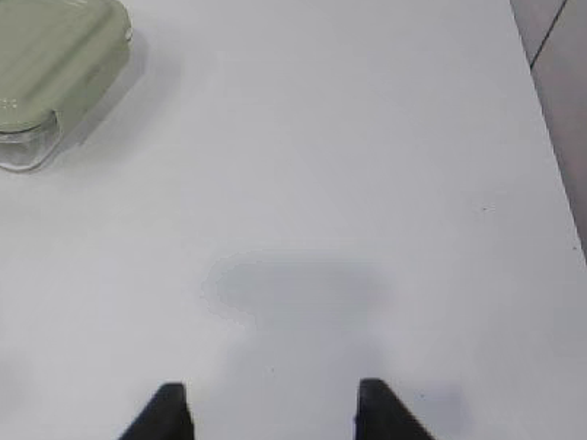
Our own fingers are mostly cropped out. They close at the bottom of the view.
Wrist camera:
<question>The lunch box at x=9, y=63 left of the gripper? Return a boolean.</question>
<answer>True</answer>
